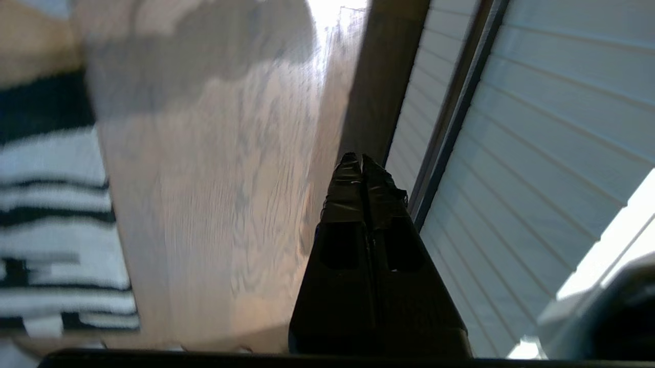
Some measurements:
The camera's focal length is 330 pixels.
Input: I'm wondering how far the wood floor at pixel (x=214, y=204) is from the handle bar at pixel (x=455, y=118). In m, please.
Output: 0.464 m
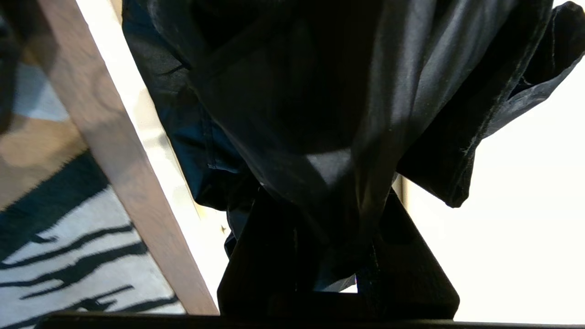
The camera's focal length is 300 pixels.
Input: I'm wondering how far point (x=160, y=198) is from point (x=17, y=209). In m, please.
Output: 0.274 m
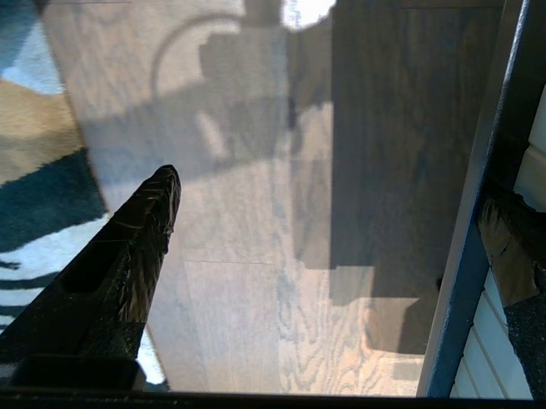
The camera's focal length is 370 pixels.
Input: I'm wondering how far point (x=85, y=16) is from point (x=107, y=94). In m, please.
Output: 0.075 m
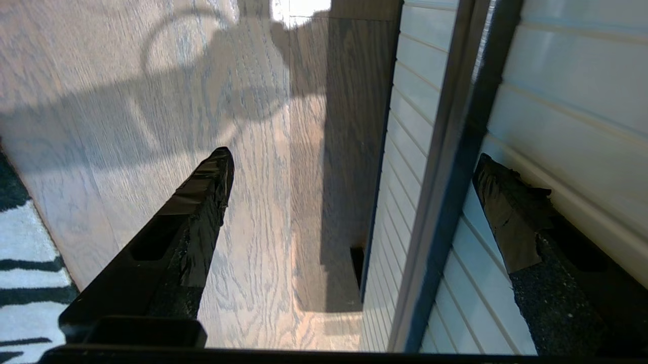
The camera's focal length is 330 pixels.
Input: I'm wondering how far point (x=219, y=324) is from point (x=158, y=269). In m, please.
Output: 0.579 m
